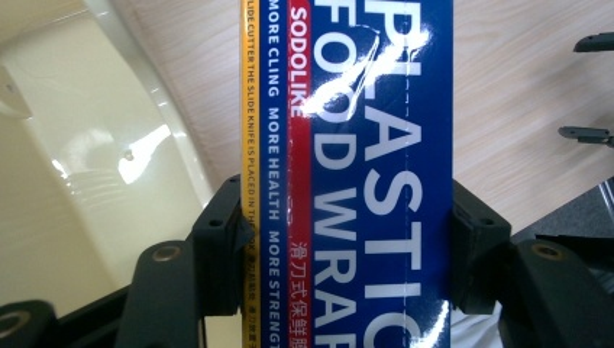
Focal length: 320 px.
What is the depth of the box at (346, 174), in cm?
8.3
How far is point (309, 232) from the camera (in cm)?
8.0
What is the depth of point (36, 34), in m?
0.291
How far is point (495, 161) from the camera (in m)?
0.390
